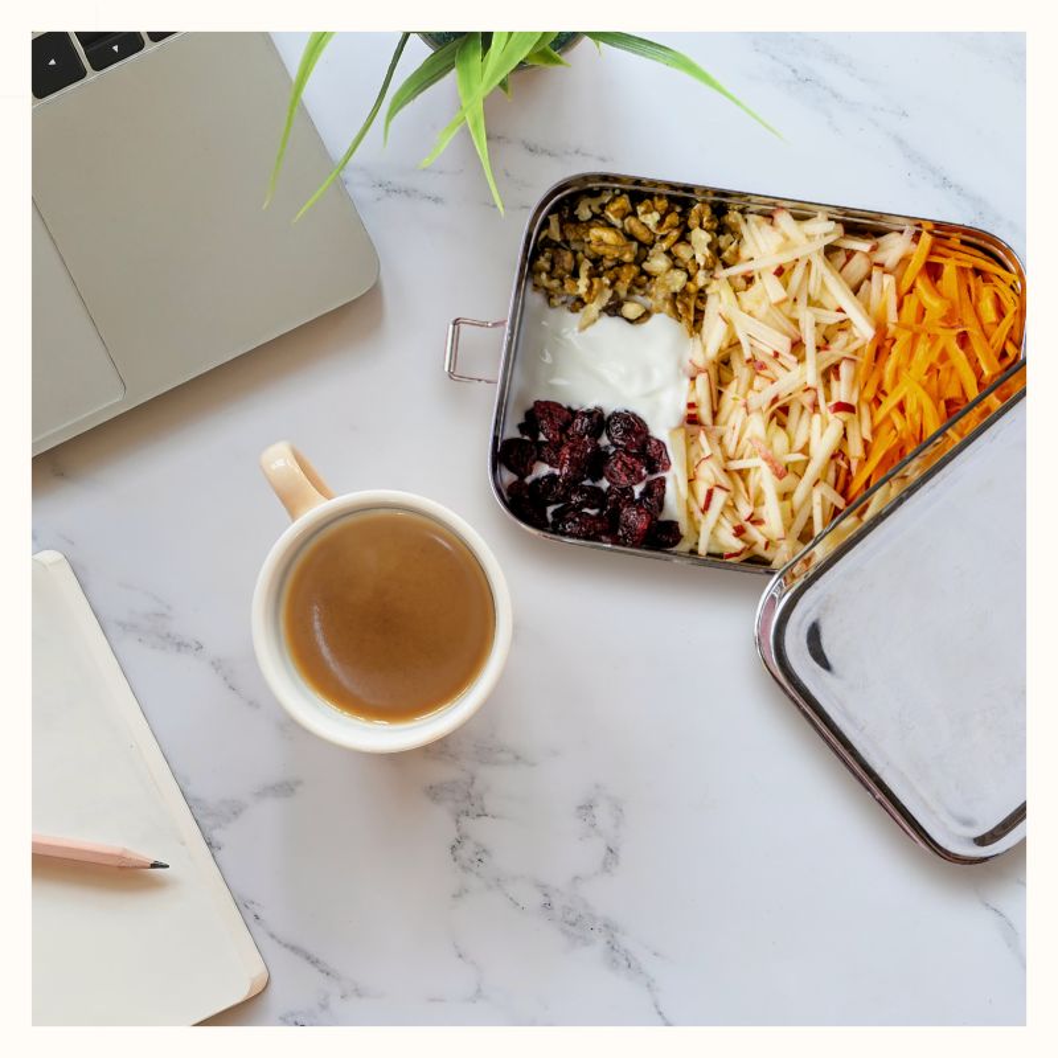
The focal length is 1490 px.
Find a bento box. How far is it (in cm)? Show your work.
Location: (795, 454)
Edge pixels: (573, 179), (1022, 835)
Size in the image = sqrt((1022 - 573)^2 + (835 - 179)^2) = 795 px
Actual size ≈ 26.0 cm
Distance from the camera = focal length * actual size / size in the image = 1490 * 26.0 / 795 = 48.7 cm
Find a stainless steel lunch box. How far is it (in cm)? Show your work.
Location: (878, 665)
Edge pixels: (640, 179), (1021, 835)
Size in the image = sqrt((1021 - 640)^2 + (835 - 179)^2) = 759 px
Actual size ≈ 24.9 cm
Distance from the camera = focal length * actual size / size in the image = 1490 * 24.9 / 759 = 48.9 cm
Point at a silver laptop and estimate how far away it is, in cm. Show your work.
Location: (168, 218)
Edge pixels: (124, 409), (212, 36)
Size in the image = sqrt((212 - 124)^2 + (409 - 36)^2) = 383 px
Actual size ≈ 12.2 cm
Distance from the camera = focal length * actual size / size in the image = 1490 * 12.2 / 383 = 47.5 cm
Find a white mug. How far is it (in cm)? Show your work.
Location: (270, 602)
Edge pixels: (275, 446), (423, 745)
Size in the image = sqrt((423 - 275)^2 + (745 - 446)^2) = 334 px
Actual size ≈ 9.9 cm
Distance from the camera = focal length * actual size / size in the image = 1490 * 9.9 / 334 = 44.2 cm
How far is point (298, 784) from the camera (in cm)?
50.0
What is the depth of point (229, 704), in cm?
50.0
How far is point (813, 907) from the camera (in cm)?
50.1
